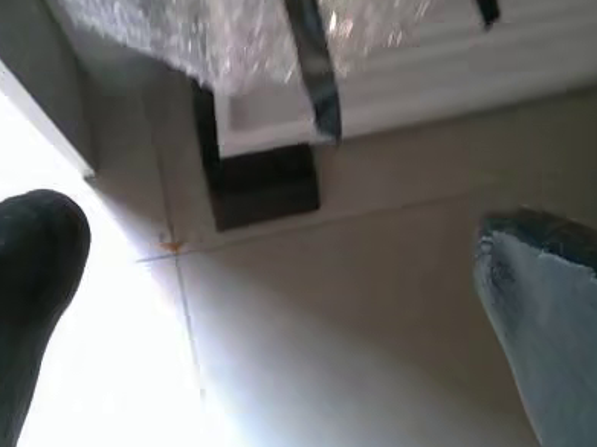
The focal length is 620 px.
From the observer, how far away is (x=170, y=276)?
2.197 ft

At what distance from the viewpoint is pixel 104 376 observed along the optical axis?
0.641 m

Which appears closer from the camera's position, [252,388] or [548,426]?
[548,426]

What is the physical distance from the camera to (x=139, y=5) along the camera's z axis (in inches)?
10.38

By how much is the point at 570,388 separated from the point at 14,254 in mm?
72

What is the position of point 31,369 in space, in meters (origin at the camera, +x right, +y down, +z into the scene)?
(-0.035, 0.019, 0.079)

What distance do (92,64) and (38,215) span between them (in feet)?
2.011

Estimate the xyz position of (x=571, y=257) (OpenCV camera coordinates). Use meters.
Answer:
(0.033, 0.004, 0.081)

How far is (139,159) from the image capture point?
0.688m

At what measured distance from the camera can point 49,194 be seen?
97 millimetres

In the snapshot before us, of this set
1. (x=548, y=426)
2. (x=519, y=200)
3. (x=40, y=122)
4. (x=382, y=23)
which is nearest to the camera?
(x=548, y=426)

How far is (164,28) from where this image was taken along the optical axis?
272 mm

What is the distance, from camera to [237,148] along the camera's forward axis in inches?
25.46

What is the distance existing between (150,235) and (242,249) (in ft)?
0.339

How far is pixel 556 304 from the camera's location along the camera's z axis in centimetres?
8.4

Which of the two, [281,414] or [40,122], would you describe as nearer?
[40,122]

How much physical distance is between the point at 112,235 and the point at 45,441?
0.224 metres

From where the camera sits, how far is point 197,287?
67.0 cm

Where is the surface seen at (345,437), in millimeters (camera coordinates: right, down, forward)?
(46, 218, 654)

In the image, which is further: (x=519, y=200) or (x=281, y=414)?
(x=519, y=200)

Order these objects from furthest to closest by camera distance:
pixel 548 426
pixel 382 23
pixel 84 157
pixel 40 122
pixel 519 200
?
pixel 519 200 > pixel 84 157 > pixel 40 122 > pixel 382 23 > pixel 548 426

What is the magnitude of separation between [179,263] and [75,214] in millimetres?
583

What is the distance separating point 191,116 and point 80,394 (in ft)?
1.073
